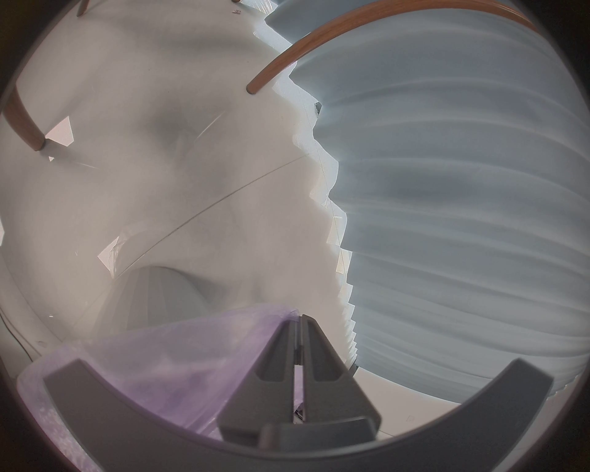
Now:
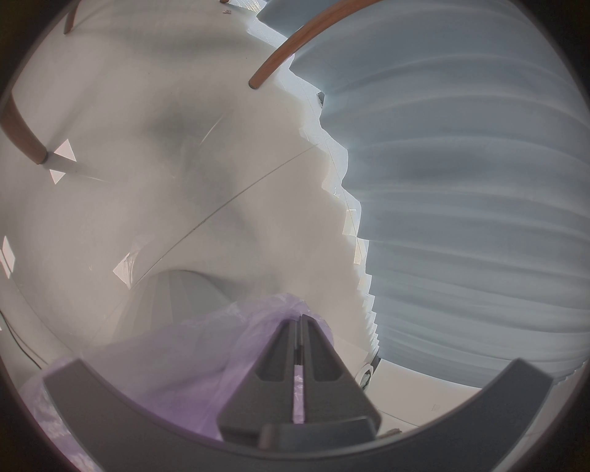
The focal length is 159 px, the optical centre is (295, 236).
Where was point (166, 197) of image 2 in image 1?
[154, 193]
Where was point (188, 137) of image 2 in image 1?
[181, 136]
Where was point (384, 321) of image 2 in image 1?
[363, 331]
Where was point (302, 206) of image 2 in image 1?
[288, 213]
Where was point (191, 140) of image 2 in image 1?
[184, 139]
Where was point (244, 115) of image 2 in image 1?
[239, 118]
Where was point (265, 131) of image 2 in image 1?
[258, 137]
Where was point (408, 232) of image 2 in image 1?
[390, 246]
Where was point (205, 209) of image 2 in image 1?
[191, 208]
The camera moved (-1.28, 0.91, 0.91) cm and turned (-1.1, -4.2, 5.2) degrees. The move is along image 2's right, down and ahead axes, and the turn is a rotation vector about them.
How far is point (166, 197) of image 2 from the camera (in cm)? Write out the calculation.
Match in image 1: (154, 193)
Lens distortion: too large to triangulate
Depth by eye ≈ 20.4 cm
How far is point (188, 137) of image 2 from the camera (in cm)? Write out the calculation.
Match in image 1: (181, 136)
Lens distortion: too large to triangulate
Depth by eye ≈ 20.9 cm
